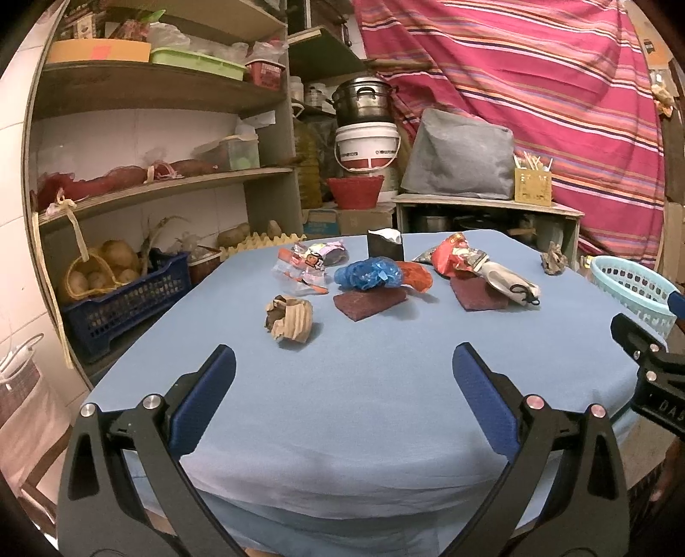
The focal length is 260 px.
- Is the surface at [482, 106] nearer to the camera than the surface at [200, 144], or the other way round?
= surface at [200, 144]
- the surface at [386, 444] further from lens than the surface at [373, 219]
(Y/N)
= N.
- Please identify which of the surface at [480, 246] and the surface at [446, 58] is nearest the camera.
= surface at [480, 246]
